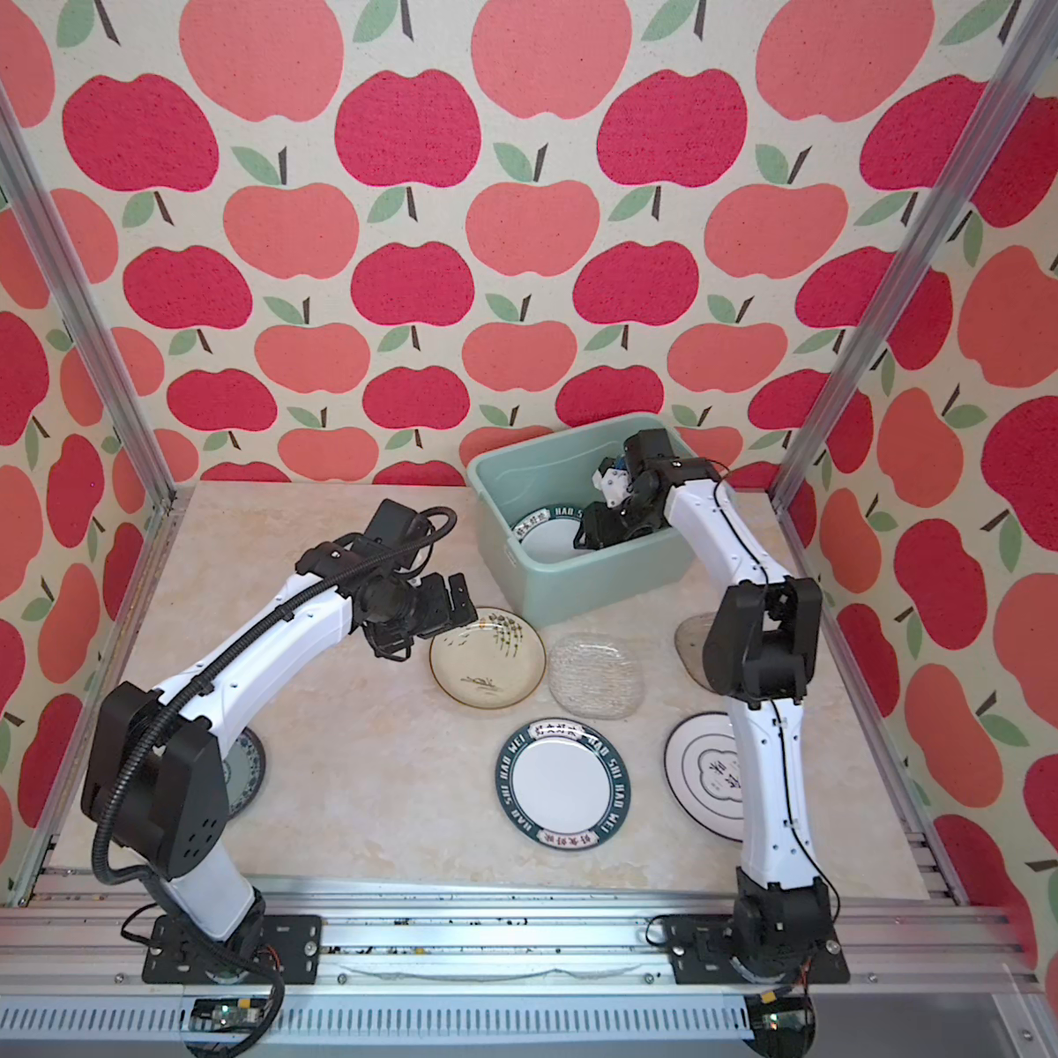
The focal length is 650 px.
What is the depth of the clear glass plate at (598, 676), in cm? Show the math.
Actual span: about 15.1 cm
Opposite edges: (547, 676), (648, 676)
Span in the image = 648 - 547 = 101 px
Depth = focal length * actual span / span in the image = 650 * 15.1 / 101 = 97.2 cm
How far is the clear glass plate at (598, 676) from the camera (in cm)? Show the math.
Actual span: about 14.4 cm
Opposite edges: (598, 630), (598, 722)
Span in the image = 722 - 630 = 92 px
Depth = focal length * actual span / span in the image = 650 * 14.4 / 92 = 101.7 cm
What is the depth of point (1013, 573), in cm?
75.9
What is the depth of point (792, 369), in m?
1.079
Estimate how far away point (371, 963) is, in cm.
75.4
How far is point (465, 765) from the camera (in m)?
0.903
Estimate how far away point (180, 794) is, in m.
0.442
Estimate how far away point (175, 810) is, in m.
0.449
